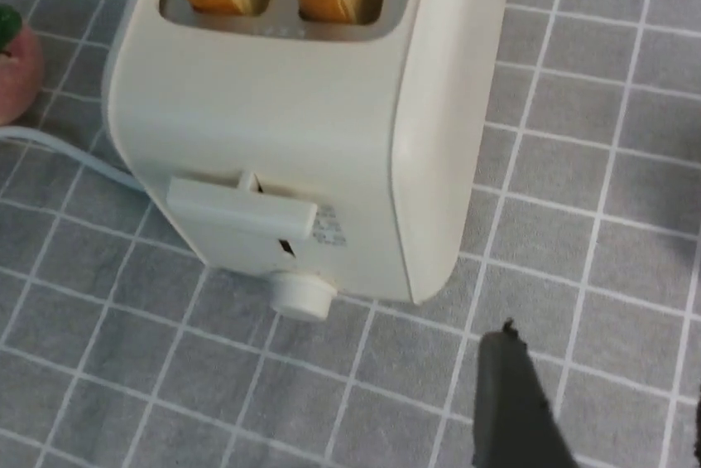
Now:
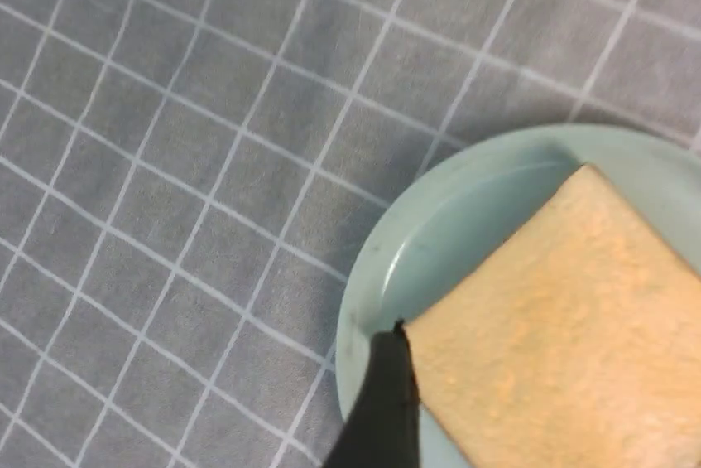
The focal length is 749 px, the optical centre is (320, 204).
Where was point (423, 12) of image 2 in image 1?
[182, 391]
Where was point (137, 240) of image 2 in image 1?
out of view
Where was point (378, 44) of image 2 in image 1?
[143, 426]
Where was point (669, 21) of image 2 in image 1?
[383, 389]
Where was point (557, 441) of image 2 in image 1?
out of view
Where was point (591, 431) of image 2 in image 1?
out of view
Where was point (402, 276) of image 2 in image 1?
out of view
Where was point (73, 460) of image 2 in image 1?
out of view
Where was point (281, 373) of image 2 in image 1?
out of view
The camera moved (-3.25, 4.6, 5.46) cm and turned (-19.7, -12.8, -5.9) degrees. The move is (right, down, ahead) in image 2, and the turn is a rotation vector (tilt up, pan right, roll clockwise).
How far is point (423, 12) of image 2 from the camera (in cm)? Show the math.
In image 1: (182, 391)
Lens distortion: small
With the camera's turn undone = (182, 391) rotated by (19.7, 12.8, 5.9) degrees = (349, 122)
Parallax in y = 122 - 12 = 110 px
Pixels from centre = 122 - 204 = -82 px
Depth = (focal length * move down - pixels from centre * move ahead) / parallax = (749 * 4.6 - (-82) * 5.46) / 110 = (3445.4 - (-447.72)) / 110 = 3893.12 / 110 = 35.4 cm
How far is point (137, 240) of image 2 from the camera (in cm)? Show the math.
In image 1: out of view, so can't triangulate
Estimated depth: about 40.2 cm
